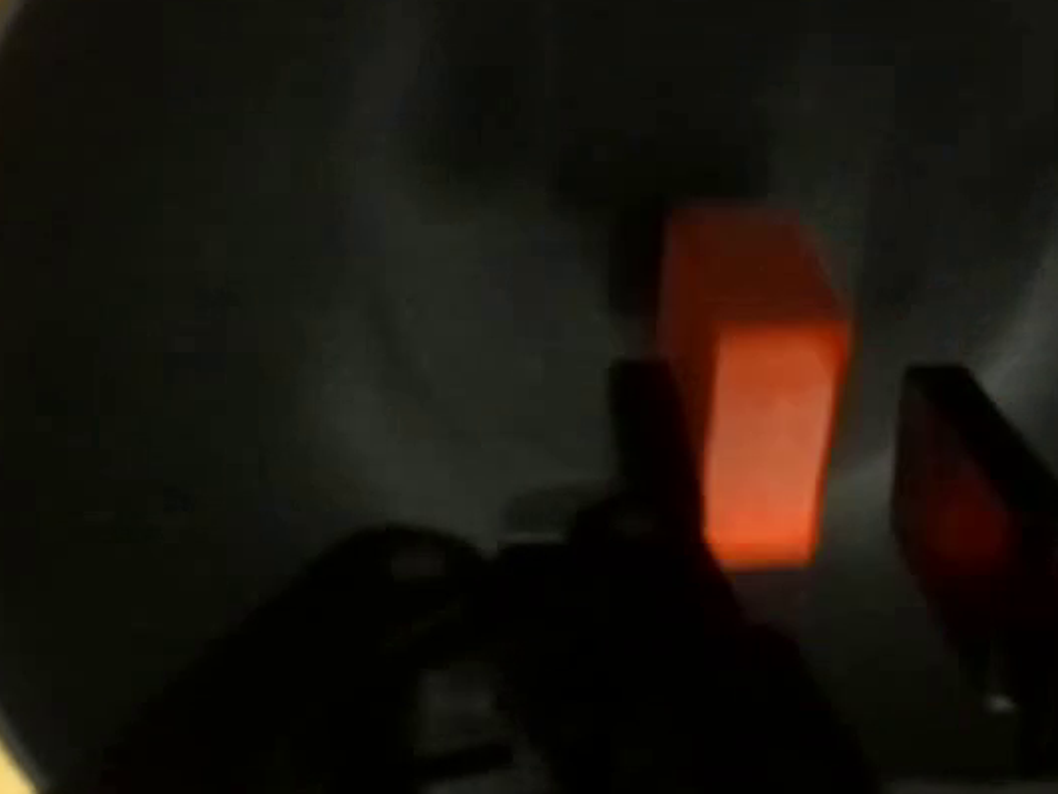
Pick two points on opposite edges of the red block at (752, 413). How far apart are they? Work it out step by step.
Physical size ≈ 4.4 cm
Edges: (752, 207), (752, 572)
Size in the image = 572 - 207 = 365 px
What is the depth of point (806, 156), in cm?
18.9
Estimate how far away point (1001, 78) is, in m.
0.185
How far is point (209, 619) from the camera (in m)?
0.176
